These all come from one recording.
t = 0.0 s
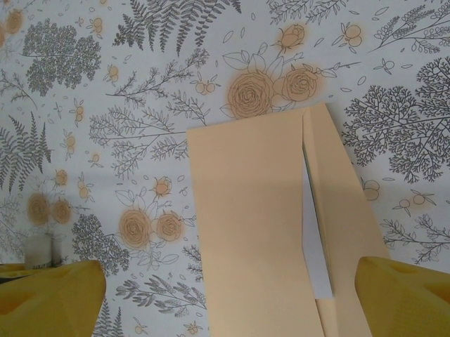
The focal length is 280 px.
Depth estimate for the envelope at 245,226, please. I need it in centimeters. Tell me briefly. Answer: 23.4 centimeters, roughly.
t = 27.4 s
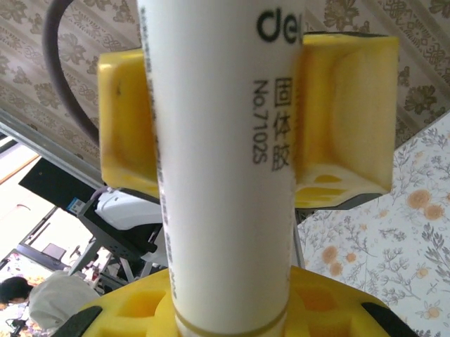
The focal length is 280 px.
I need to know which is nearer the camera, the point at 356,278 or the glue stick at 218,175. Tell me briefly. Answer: The glue stick at 218,175, I think.
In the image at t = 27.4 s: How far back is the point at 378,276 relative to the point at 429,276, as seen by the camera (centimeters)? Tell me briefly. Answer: About 6.3 centimeters.
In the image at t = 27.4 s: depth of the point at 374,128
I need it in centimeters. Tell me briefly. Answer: About 4.6 centimeters.
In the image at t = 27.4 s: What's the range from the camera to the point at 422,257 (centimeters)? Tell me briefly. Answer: It's roughly 42.5 centimeters from the lens.
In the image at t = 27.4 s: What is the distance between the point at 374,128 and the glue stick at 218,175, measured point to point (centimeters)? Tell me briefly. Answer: Looks like 2.8 centimeters.
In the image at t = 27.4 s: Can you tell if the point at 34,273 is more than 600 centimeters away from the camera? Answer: No.
